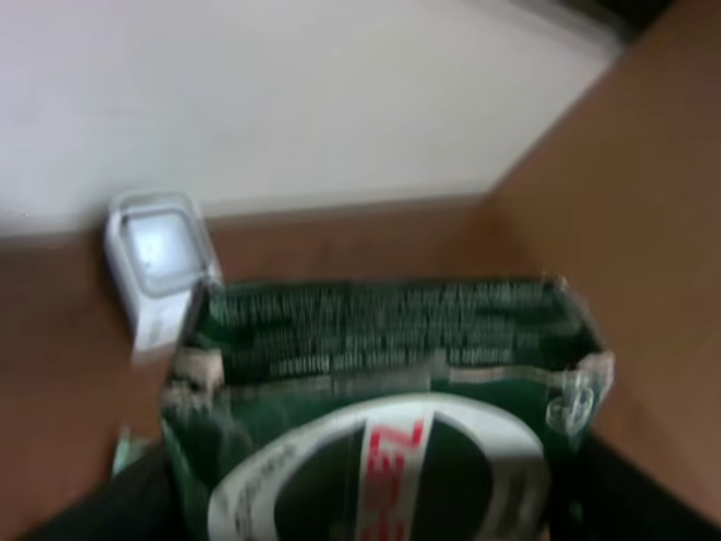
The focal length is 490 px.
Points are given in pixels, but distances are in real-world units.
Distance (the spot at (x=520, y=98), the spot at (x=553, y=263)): 0.382 metres
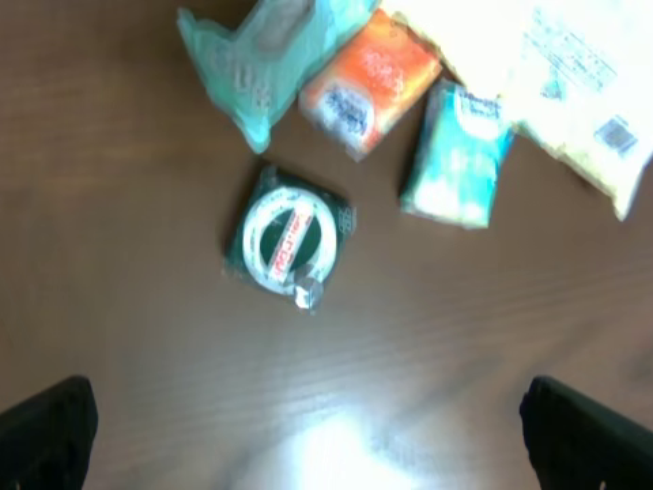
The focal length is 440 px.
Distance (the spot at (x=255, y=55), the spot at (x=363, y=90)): 0.064 metres
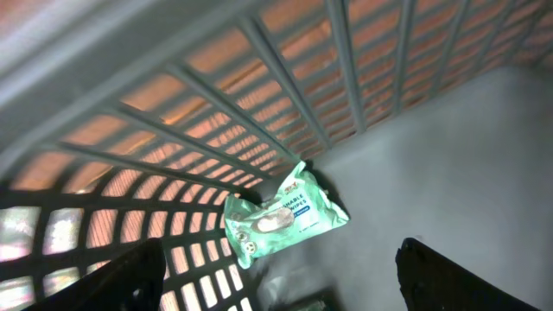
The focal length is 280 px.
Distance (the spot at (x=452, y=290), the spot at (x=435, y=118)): 0.249 metres
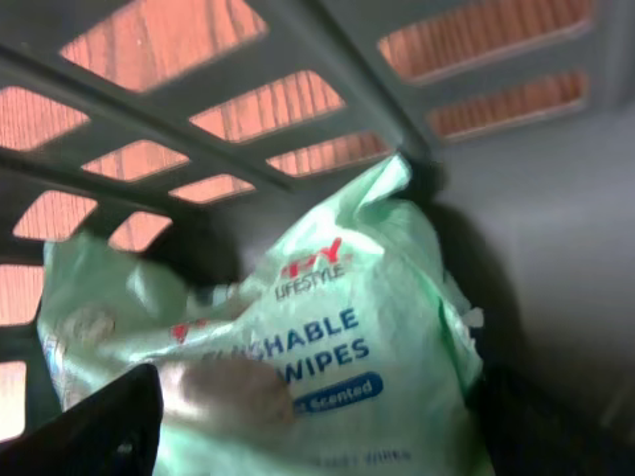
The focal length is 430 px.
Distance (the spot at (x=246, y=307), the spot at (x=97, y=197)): 0.047 metres
